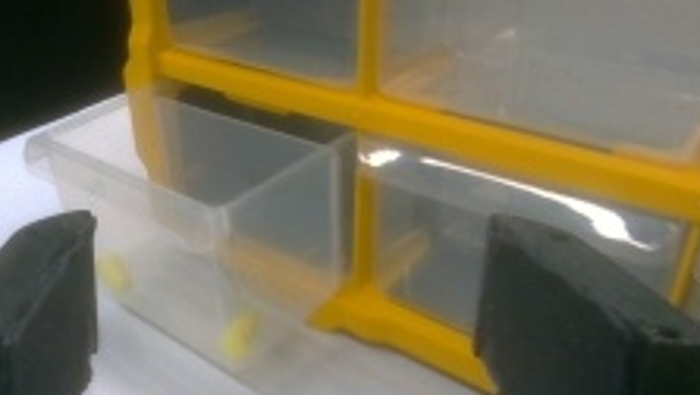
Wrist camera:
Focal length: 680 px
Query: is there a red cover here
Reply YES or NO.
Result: NO
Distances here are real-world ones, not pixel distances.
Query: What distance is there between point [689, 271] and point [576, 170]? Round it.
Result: about 4 centimeters
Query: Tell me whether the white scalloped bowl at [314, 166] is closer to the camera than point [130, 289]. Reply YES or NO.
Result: I don't see a white scalloped bowl.
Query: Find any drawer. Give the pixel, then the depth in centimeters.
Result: [202, 221], 23 centimeters
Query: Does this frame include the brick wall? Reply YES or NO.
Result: NO
